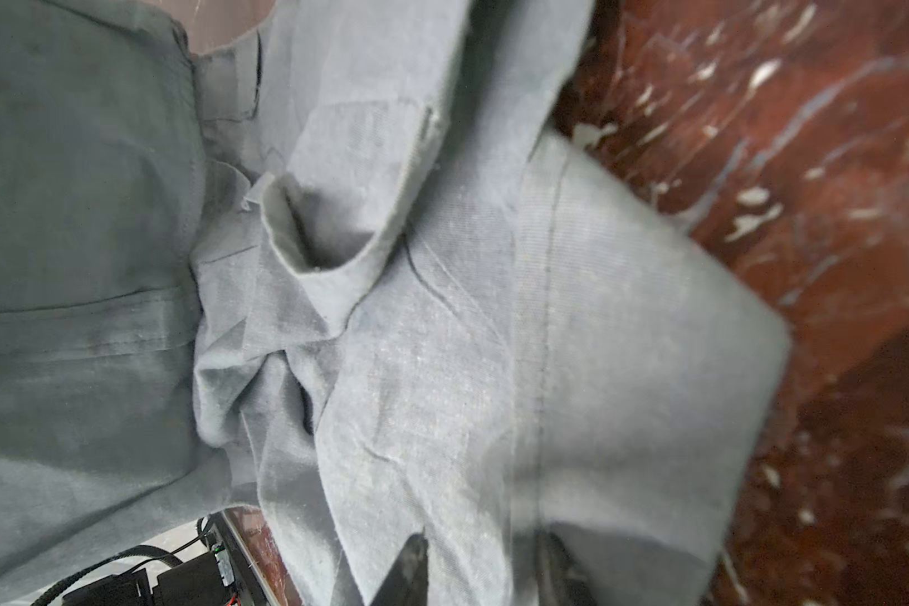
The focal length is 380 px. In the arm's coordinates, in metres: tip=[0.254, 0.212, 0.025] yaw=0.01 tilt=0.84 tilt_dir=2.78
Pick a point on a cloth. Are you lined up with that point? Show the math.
Cloth: pixel (475, 360)
Where the gripper would land if lowered straight down: (490, 539)
Offset right in the picture ≈ -0.007 m
Offset up in the picture ≈ 0.043 m
Picture right, in the arm's axes = (cos(yaw), sin(yaw)) = (cos(0.01), sin(0.01)) = (1.000, 0.010)
Picture up, in the arm's axes = (-sin(yaw), cos(yaw)) = (-0.010, 1.000)
Move = offset right × picture right + offset up × picture up = -0.007 × (1.000, 0.010) + 0.043 × (-0.010, 1.000) = (-0.007, 0.043) m
Goal = tip + move = (0.254, 0.212) + (-0.007, 0.043) = (0.247, 0.255) m
Length of the move = √((-0.007)² + 0.043²) = 0.044 m
Lined up (within 0.02 m)? 0.044 ≥ 0.02, so no
